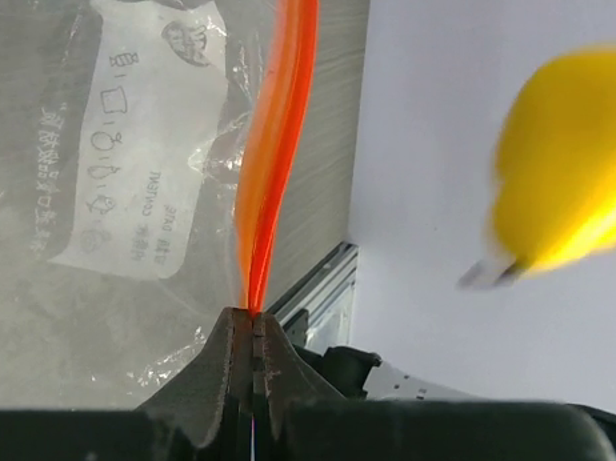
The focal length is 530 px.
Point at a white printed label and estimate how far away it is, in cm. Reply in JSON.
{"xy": [158, 95], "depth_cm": 40.9}
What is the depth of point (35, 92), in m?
0.316
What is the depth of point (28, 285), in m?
0.348
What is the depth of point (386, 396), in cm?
60.9
